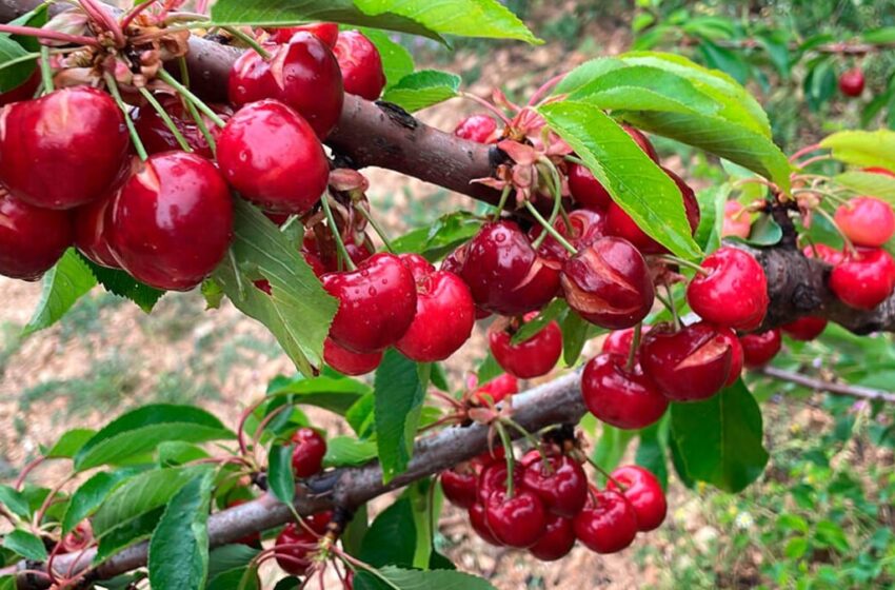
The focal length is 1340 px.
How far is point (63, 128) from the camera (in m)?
0.238
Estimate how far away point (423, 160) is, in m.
0.318
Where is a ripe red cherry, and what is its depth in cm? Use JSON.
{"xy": [172, 221], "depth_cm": 24.0}
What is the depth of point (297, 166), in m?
0.250
